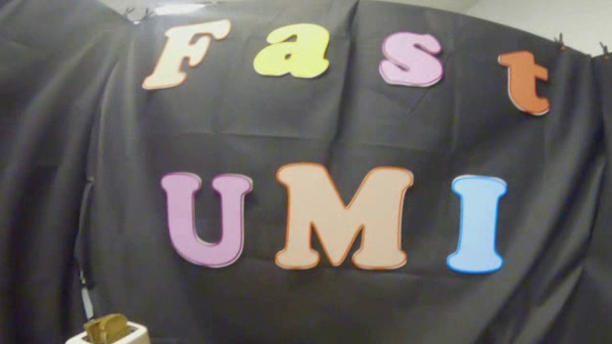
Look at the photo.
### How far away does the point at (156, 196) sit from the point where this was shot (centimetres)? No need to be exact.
The camera is 99 cm from the point at (156, 196).

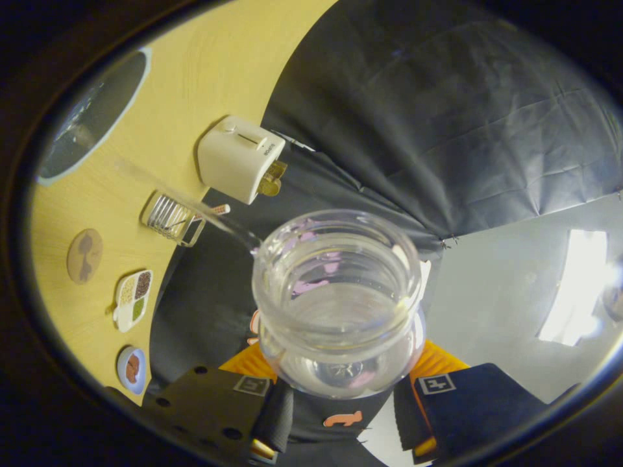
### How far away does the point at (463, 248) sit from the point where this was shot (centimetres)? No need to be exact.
The camera is 129 cm from the point at (463, 248).

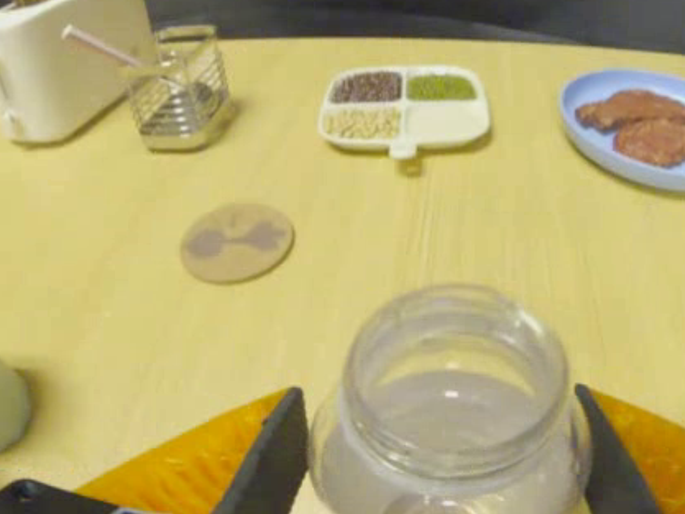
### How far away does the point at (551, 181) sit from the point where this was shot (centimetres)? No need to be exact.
The camera is 39 cm from the point at (551, 181).

